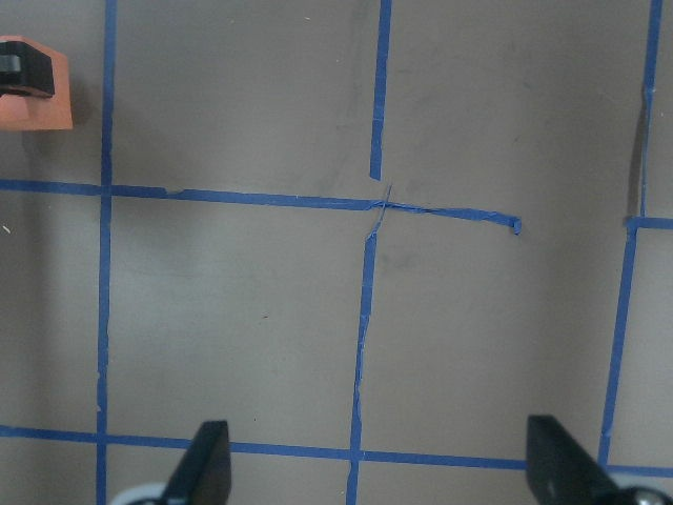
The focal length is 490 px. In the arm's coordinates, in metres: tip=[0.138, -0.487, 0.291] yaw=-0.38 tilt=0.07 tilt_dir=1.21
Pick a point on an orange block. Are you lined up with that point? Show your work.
Orange block: at (22, 113)
Going straight down, the gripper lands at: (355, 306)
Gap right in the image ≈ -0.249 m
Gap up in the image ≈ 0.163 m
Image right, in the arm's axes = (cos(yaw), sin(yaw)) = (cos(-0.38), sin(-0.38)) = (0.929, -0.371)
Image up, in the arm's axes = (-sin(yaw), cos(yaw)) = (0.371, 0.929)
Move = gap right × image right + gap up × image up = -0.249 × (0.929, -0.371) + 0.163 × (0.371, 0.929) = (-0.171, 0.244) m
New position = tip + move = (0.138, -0.487) + (-0.171, 0.244) = (-0.033, -0.243) m
Distance to move = √((-0.171)² + 0.244²) = 0.298 m
Lined up (within 0.02 m)? 0.298 ≥ 0.02, so no
